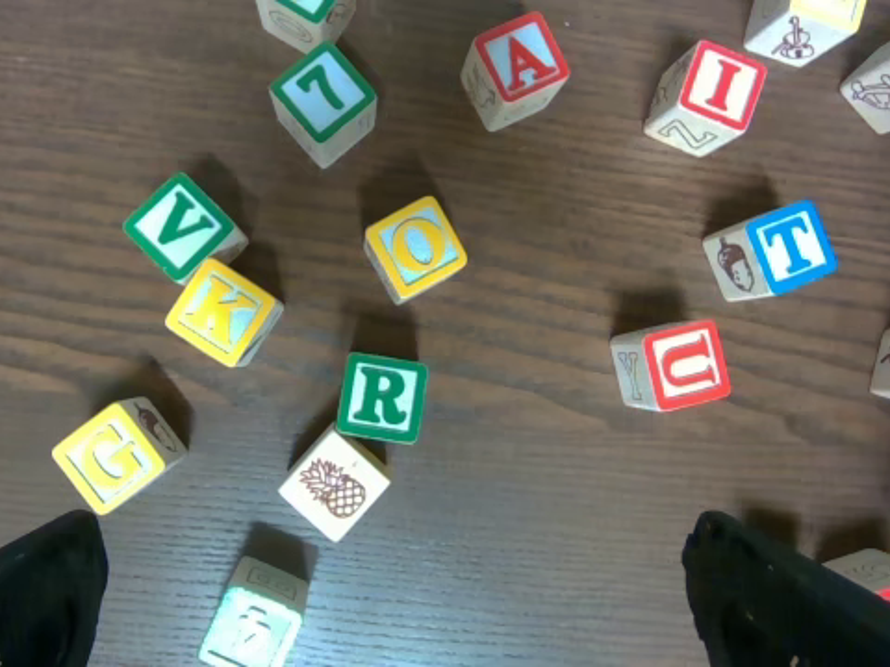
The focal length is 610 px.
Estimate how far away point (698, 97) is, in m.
0.23
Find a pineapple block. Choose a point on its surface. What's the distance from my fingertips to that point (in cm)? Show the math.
Where the fingertips would meet: pixel (384, 547), depth ≈ 9.5 cm
Pineapple block: pixel (336, 486), depth ≈ 21.8 cm
Forward = object depth - fingertip depth = 21.8 - 9.5 = 12.3 cm
Right of the fingertips ≈ -1.8 cm
Down from the fingertips ≈ 2.1 cm
Straight-line distance = sqrt(forward^2 + right^2 + down^2) = sqrt(12.3^2 + (-1.8)^2 + 2.1^2) = 12.6 cm
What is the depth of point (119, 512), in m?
0.24
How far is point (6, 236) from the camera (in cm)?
24.4
